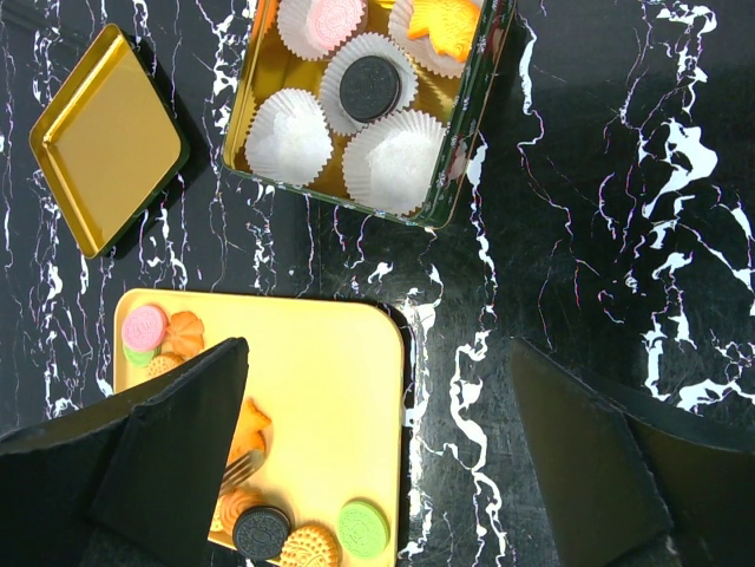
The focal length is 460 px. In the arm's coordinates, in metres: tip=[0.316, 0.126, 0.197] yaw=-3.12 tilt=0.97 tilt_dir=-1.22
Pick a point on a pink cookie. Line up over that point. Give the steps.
Pink cookie: at (143, 330)
Spot straight below the gripper: (495, 323)
Offset right in the picture ~ -0.325 m
Offset up in the picture ~ -0.009 m
Picture right, in the arm's axes = (cos(yaw), sin(yaw)) = (cos(-3.12), sin(-3.12)) = (-1.000, -0.022)
Picture up, in the arm's axes = (-sin(yaw), cos(yaw)) = (0.022, -1.000)
Move = offset right * picture right + offset up * picture up = -0.325 * (-1.000, -0.022) + (-0.009) * (0.022, -1.000) = (0.325, 0.016) m
New position = tip + move = (0.316, 0.126) + (0.325, 0.016) = (0.641, 0.142) m
Length of the move = sqrt(0.325**2 + 0.016**2) = 0.325 m
Lined up to begin with (within 0.02 m)? 0.325 >= 0.02, so no
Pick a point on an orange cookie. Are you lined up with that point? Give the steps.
Orange cookie: at (184, 331)
Spot straight below the gripper: (495, 323)
Offset right in the picture ~ -0.276 m
Offset up in the picture ~ -0.010 m
Picture right, in the arm's axes = (cos(yaw), sin(yaw)) = (cos(-3.12), sin(-3.12)) = (-1.000, -0.022)
Picture up, in the arm's axes = (-sin(yaw), cos(yaw)) = (0.022, -1.000)
Move = offset right * picture right + offset up * picture up = -0.276 * (-1.000, -0.022) + (-0.010) * (0.022, -1.000) = (0.276, 0.016) m
New position = tip + move = (0.316, 0.126) + (0.276, 0.016) = (0.592, 0.142) m
Length of the move = sqrt(0.276**2 + 0.016**2) = 0.276 m
Lined up (within 0.02 m)? 0.276 >= 0.02, so no
